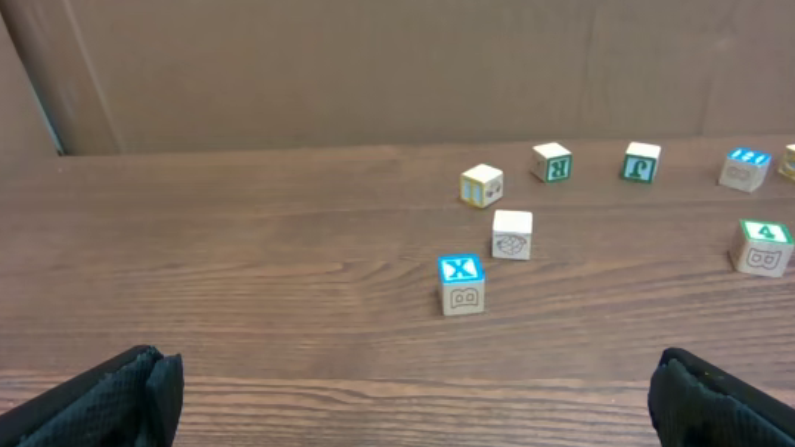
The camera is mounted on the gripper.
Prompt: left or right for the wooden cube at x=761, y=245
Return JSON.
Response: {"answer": "right"}

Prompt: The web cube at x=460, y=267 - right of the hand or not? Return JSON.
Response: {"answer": true}

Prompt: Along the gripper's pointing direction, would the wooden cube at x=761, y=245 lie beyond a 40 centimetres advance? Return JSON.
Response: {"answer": false}

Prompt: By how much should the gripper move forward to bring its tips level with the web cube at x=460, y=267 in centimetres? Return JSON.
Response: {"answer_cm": 22.1}

